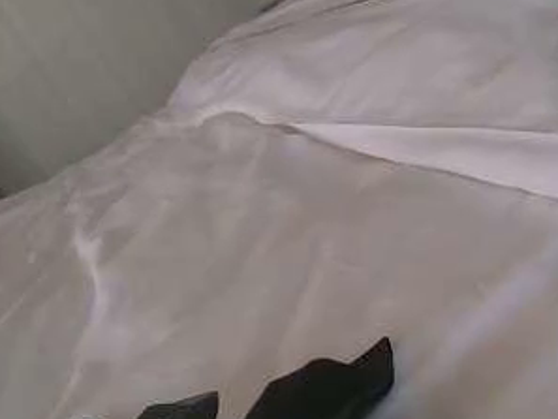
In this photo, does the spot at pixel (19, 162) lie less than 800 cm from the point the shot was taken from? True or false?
True.
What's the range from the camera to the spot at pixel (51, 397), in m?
0.491
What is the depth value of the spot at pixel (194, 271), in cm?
51.9
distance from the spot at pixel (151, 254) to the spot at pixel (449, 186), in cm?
28.1
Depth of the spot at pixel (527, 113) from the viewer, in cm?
36.4
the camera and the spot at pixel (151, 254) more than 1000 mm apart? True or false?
False.
